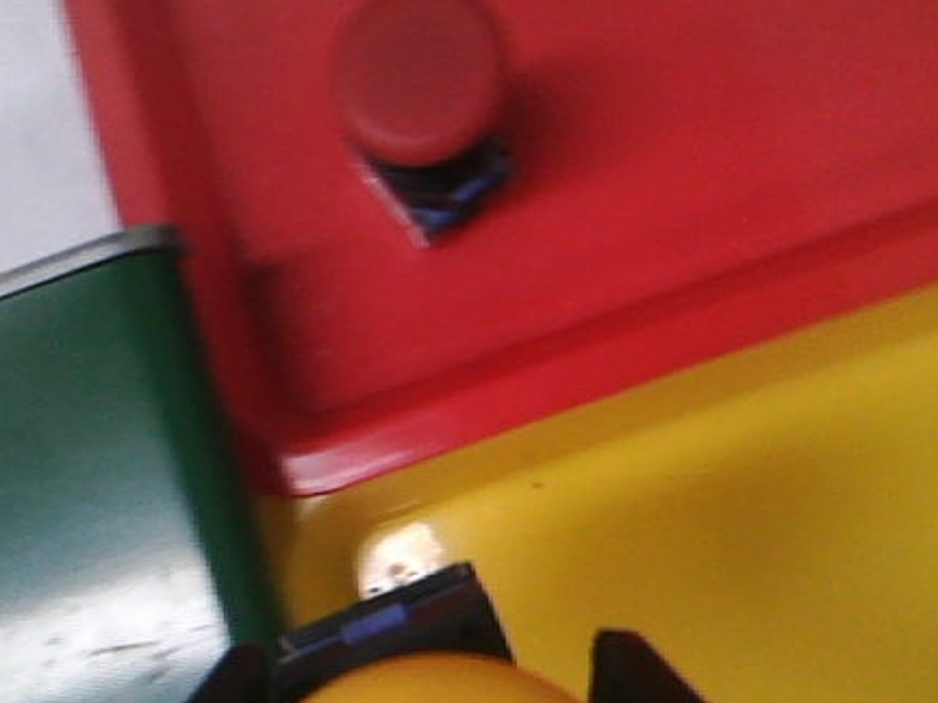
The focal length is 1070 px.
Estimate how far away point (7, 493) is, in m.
0.231
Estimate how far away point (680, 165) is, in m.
0.296
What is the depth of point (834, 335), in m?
0.283
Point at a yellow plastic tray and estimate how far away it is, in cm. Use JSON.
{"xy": [856, 521], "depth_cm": 28.5}
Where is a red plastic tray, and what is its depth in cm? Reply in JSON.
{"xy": [769, 133], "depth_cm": 29.6}
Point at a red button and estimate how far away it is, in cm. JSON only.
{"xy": [417, 61], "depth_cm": 22.4}
